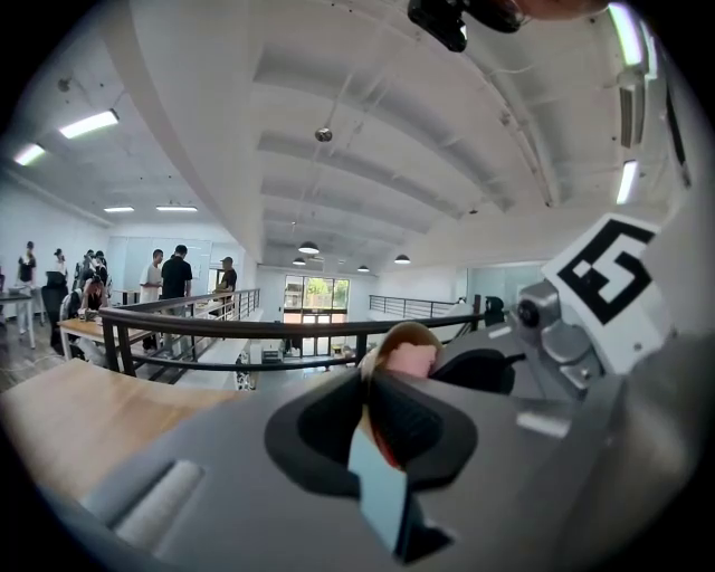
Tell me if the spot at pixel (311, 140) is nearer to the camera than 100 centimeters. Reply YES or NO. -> NO
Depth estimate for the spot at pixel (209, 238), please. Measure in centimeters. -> Depth: 417.4 centimeters.
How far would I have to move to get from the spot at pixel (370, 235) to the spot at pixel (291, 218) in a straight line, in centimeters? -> About 316.7 centimeters apart.
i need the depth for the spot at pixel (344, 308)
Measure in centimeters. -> 791.7 centimeters, roughly.
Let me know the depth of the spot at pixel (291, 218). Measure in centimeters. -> That's 558.9 centimeters.
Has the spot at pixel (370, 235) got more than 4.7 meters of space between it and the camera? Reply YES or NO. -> YES
